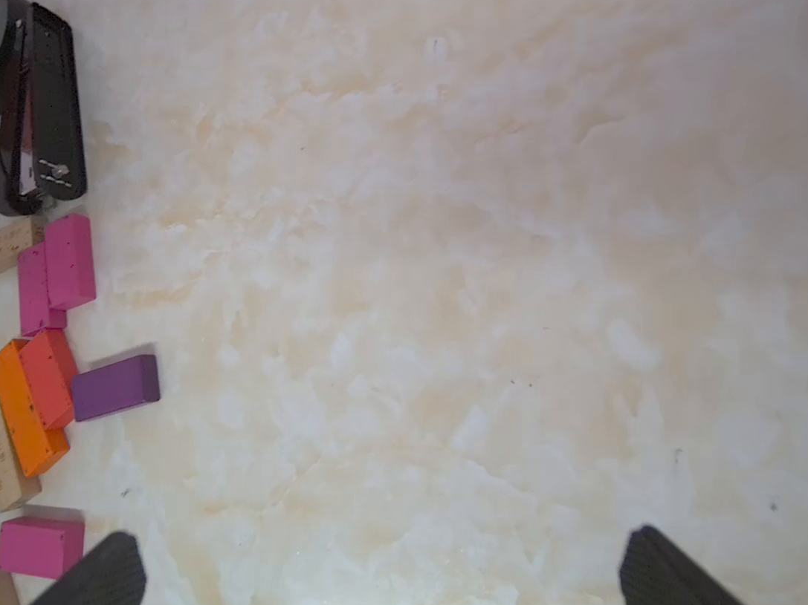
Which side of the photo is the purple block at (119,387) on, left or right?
left
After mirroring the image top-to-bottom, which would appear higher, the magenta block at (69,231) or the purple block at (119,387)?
the purple block
